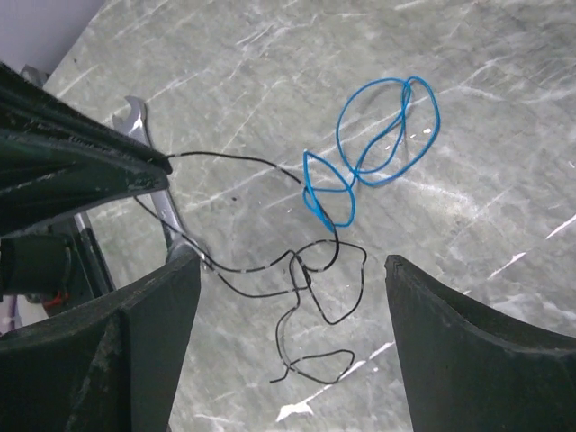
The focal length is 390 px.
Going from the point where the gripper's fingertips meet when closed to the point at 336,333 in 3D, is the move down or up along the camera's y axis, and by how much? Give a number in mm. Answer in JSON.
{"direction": "down", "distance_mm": 67}

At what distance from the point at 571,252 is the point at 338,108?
0.604 feet

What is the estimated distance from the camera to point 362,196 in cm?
28.5

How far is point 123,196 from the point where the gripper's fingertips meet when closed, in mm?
91

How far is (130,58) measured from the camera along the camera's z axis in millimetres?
444

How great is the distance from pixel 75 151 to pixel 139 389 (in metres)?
0.107

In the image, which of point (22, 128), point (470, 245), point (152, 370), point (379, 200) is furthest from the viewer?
point (379, 200)

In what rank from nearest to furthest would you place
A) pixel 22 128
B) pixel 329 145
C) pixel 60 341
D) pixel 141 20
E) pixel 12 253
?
1. pixel 60 341
2. pixel 22 128
3. pixel 329 145
4. pixel 12 253
5. pixel 141 20

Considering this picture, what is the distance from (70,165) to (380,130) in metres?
0.201

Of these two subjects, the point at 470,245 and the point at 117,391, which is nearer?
the point at 117,391

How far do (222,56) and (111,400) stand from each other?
347mm

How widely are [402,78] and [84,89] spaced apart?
390 mm

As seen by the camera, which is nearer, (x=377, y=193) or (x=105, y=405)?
(x=105, y=405)

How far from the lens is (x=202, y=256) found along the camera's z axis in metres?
0.348

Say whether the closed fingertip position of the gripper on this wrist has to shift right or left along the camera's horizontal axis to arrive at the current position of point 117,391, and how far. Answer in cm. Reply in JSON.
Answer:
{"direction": "left", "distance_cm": 3.9}

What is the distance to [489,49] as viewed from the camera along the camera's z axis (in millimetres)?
253

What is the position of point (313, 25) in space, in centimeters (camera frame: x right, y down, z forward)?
(2.2, -16.0, 32.6)

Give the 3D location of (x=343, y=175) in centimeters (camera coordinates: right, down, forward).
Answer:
(4.2, -3.0, 29.4)

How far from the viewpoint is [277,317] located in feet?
1.008

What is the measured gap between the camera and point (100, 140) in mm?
167

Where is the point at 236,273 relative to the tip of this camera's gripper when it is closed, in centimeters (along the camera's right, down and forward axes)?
(-4.4, 3.0, 18.3)

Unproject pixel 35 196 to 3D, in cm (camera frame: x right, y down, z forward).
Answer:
(-11.1, -0.9, 17.6)

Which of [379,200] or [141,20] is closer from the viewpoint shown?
[379,200]

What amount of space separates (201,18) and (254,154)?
16.7cm

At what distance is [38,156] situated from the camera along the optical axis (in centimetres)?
16.4

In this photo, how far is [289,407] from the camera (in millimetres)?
292

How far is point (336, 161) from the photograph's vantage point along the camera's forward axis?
0.299 m
